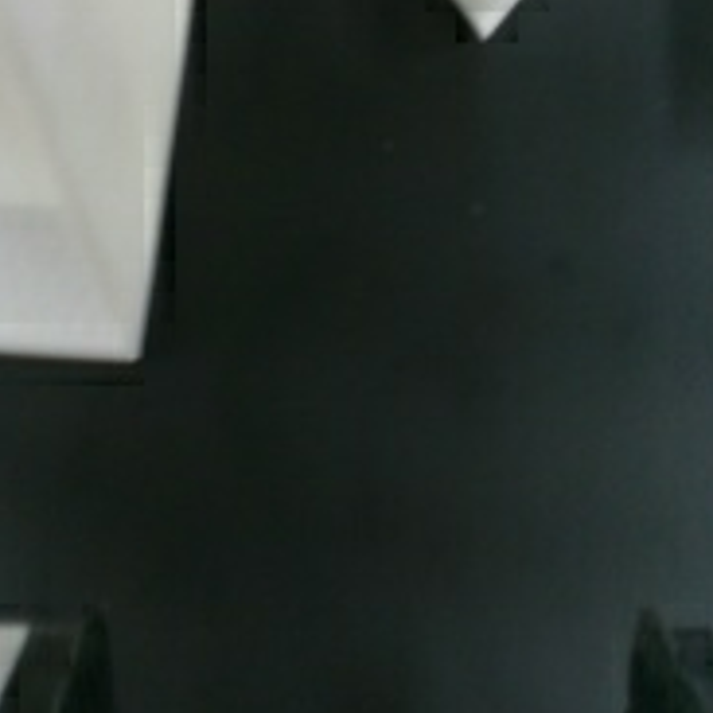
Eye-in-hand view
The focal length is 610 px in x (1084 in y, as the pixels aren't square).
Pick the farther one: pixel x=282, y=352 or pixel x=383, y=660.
pixel x=282, y=352

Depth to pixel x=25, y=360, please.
16.3 centimetres

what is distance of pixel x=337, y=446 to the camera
15.5 centimetres

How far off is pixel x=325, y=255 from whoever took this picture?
17.1 centimetres

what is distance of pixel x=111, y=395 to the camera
16.0 centimetres

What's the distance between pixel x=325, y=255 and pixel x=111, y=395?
6.1 centimetres

